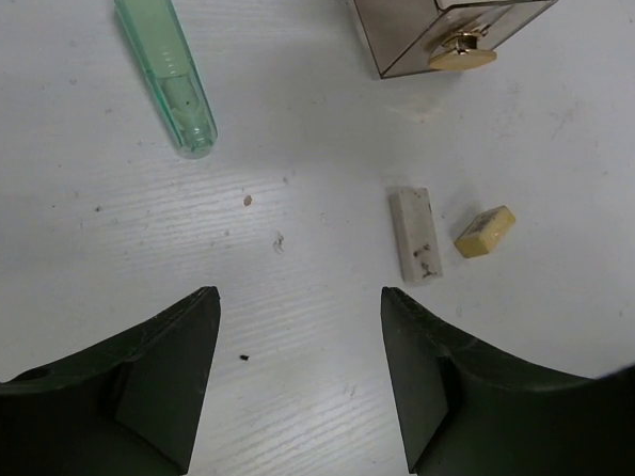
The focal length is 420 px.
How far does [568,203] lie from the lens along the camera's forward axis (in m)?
0.31

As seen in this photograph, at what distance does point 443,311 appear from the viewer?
251 mm

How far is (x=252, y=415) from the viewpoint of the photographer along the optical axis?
0.20m

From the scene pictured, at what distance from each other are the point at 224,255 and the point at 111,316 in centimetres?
5.8

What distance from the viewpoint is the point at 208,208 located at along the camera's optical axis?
0.21 m

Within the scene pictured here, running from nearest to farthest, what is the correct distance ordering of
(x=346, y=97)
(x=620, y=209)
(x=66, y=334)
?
(x=66, y=334), (x=346, y=97), (x=620, y=209)

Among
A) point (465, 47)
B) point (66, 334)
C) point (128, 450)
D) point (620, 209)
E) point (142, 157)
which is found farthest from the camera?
point (620, 209)

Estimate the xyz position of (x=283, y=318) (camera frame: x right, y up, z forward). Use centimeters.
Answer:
(-1.8, -4.2, 21.4)

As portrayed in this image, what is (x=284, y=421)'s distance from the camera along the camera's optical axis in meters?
0.20

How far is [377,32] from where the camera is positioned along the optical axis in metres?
0.25

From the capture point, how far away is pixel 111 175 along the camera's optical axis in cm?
19.6

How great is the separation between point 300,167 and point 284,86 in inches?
1.88

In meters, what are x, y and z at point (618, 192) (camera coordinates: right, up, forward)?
(0.241, 0.036, 0.334)

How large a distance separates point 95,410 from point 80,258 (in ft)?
0.45

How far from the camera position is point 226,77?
8.95 inches

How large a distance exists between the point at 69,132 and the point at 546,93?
0.33 metres

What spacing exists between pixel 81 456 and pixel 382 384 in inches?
7.31

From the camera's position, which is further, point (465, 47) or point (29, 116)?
point (465, 47)

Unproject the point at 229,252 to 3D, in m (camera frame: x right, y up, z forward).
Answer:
(-0.044, -0.007, 0.210)

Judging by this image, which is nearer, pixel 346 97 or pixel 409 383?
pixel 409 383

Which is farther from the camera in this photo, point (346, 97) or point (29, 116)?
point (346, 97)

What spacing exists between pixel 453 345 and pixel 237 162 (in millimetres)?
162

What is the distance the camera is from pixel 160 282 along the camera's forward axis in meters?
0.20
